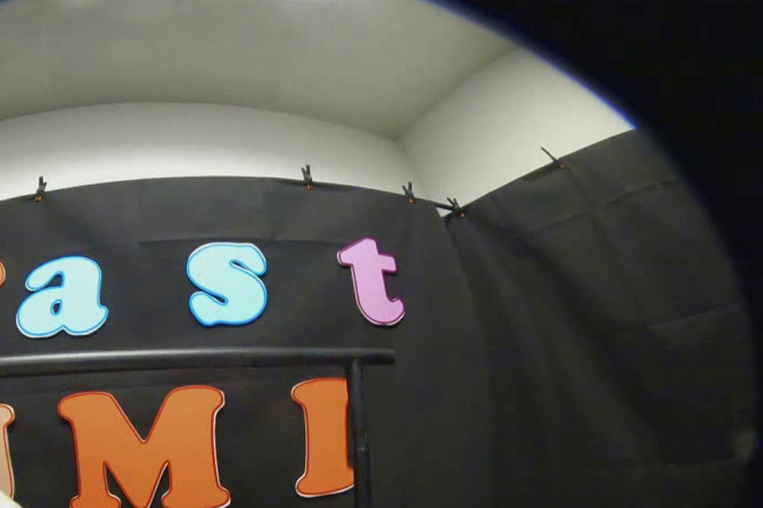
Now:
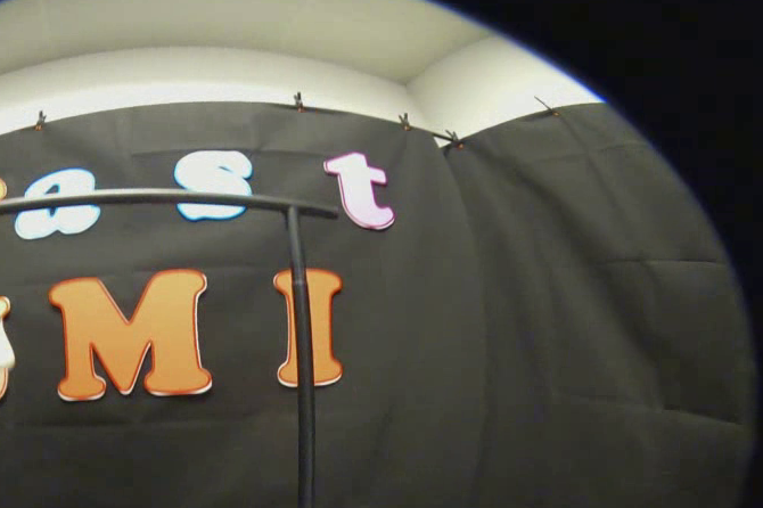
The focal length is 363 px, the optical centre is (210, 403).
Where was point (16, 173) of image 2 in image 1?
[15, 254]
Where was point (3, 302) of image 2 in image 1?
[7, 410]
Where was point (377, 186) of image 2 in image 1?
[388, 275]
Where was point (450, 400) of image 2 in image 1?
[458, 489]
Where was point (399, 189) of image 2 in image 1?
[407, 275]
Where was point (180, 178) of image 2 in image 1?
[193, 276]
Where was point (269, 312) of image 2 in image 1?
[286, 423]
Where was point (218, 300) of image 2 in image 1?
[235, 414]
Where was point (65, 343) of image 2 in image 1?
[77, 460]
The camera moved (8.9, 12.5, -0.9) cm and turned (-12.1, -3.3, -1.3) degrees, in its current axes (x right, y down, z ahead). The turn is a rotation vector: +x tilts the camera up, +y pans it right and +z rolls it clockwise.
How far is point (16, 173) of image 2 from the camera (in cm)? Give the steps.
In image 1: (15, 254)
Lens distortion: too large to triangulate
Estimated depth ≈ 74.5 cm
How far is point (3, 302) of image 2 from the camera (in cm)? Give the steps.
In image 1: (7, 410)
Lens distortion: too large to triangulate
Estimated depth ≈ 79.3 cm
